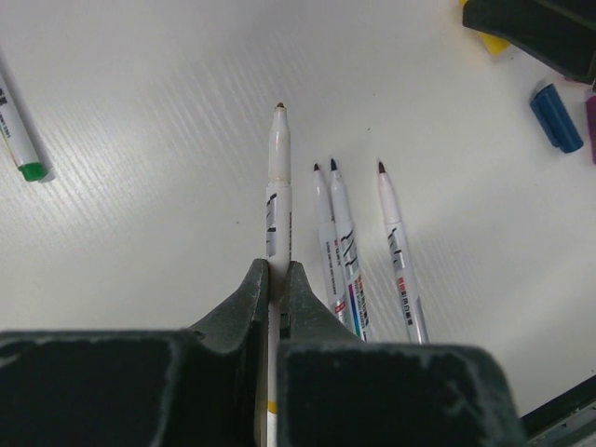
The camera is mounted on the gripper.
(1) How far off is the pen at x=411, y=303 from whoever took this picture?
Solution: 0.214 m
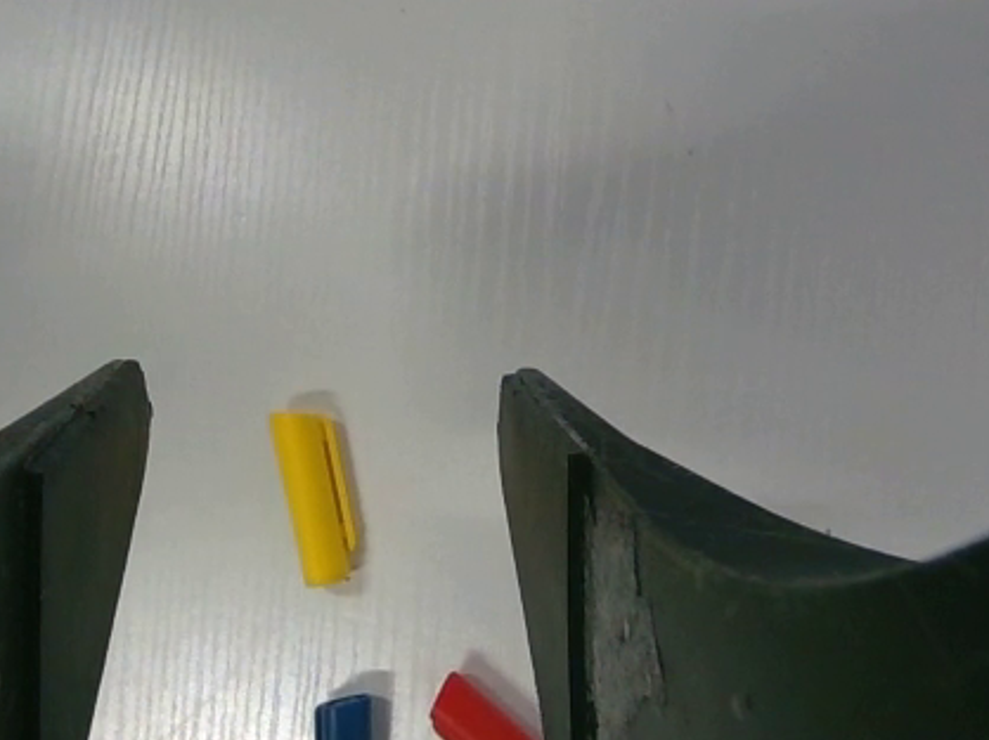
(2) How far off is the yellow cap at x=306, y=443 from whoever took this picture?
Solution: 0.221 m
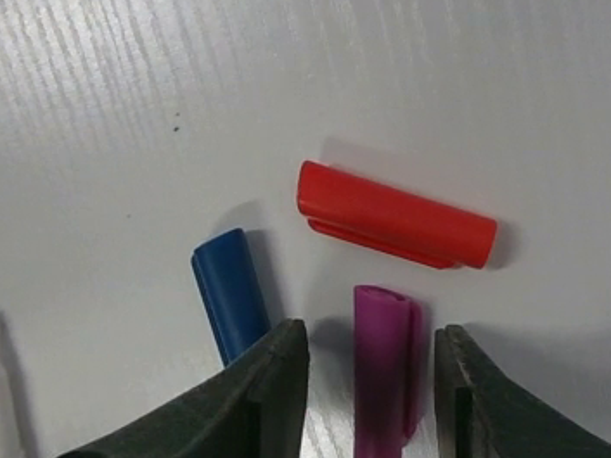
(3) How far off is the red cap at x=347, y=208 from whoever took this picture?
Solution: 0.139 m
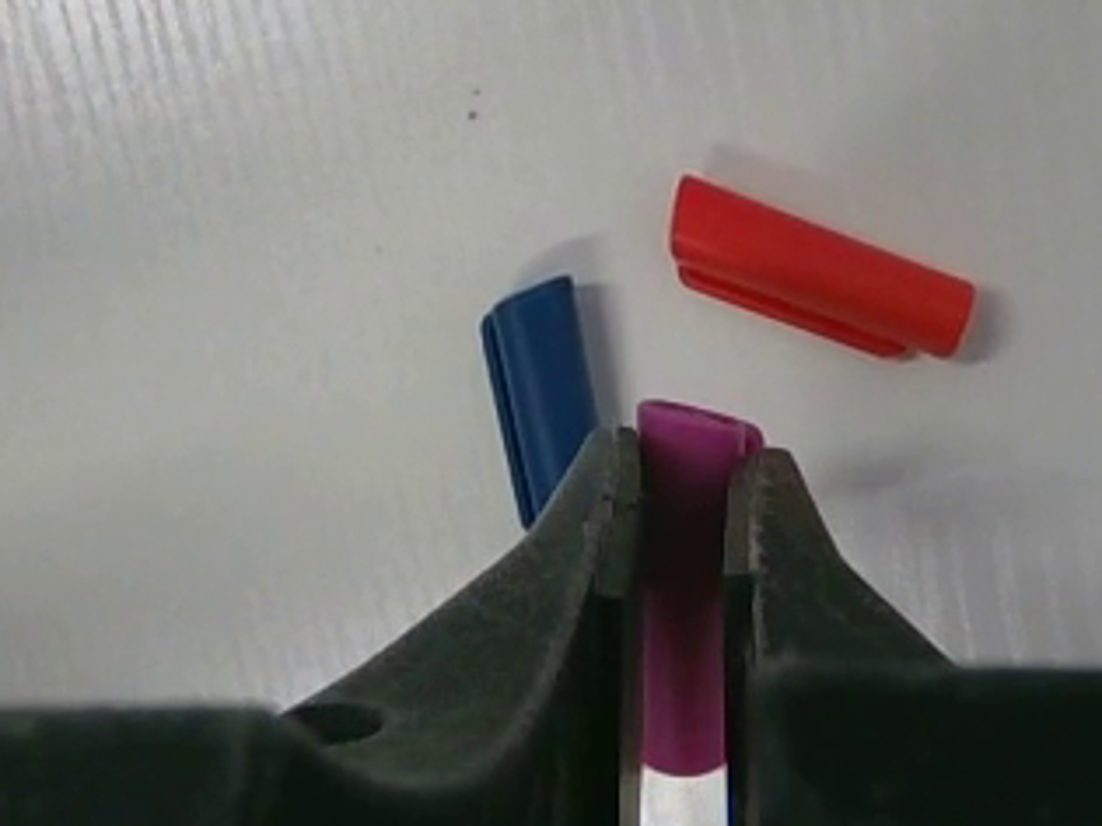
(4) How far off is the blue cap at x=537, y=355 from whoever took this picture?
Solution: 0.185 m
